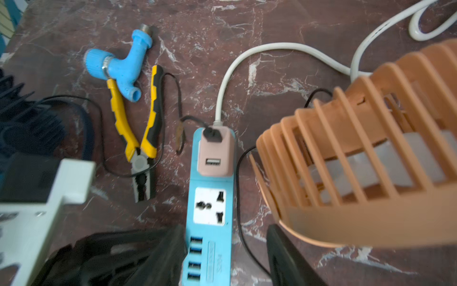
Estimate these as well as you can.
> Current distance from fingertips to the pliers? Round it. Tell me briefly.
roughly 16 centimeters
> Which of the blue power strip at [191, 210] and the pink adapter sits nearer to my fingertips? Tell me briefly.
Looks like the pink adapter.
